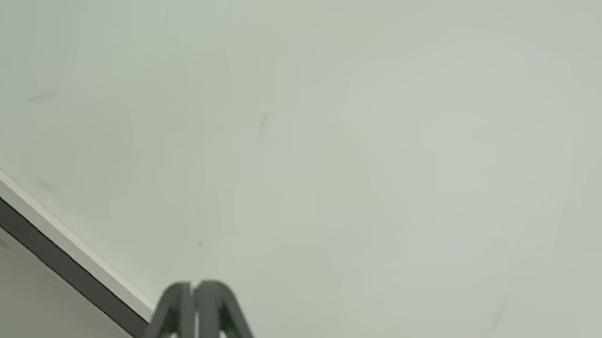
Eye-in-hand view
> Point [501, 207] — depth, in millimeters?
I'd estimate 724 millimeters.
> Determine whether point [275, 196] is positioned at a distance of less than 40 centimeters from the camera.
No.
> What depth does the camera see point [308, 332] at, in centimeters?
Point [308, 332] sits about 80.1 centimeters away.
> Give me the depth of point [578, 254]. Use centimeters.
Approximately 75.9 centimeters.
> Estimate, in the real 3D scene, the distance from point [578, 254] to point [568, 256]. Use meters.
Close to 0.012 meters.
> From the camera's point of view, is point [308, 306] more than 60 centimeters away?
Yes.
